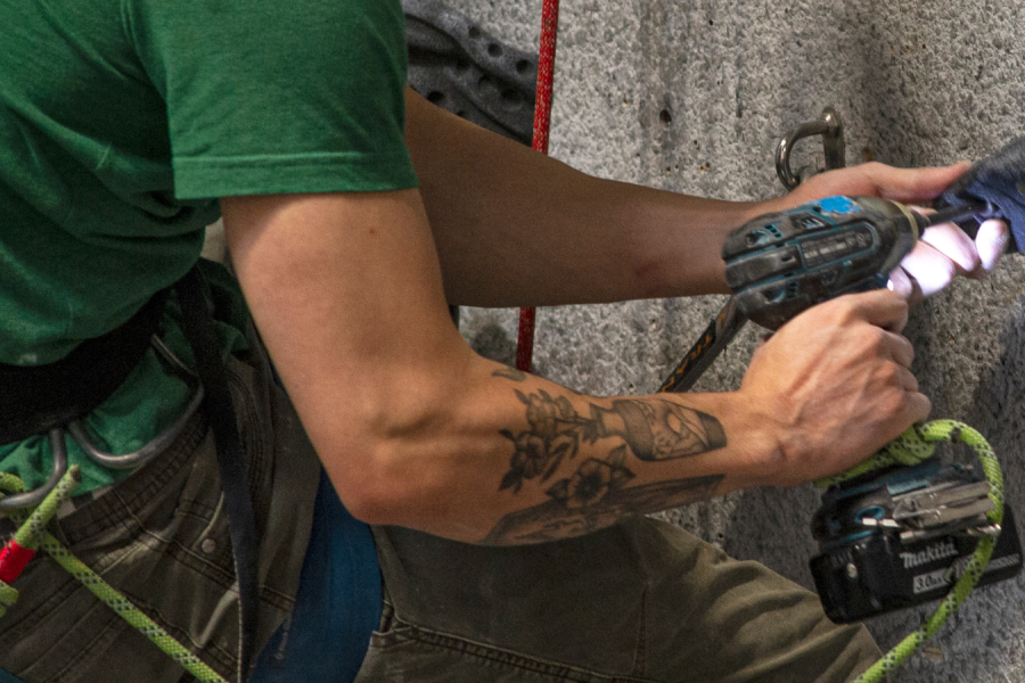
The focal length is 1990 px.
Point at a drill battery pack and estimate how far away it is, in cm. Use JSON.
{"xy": [904, 539], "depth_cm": 109.9}
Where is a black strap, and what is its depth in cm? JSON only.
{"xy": [227, 457], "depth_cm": 109.8}
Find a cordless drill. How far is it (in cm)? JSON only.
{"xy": [846, 257], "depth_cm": 112.5}
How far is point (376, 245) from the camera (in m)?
0.947
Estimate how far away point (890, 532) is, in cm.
110.1
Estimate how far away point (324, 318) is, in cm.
93.8
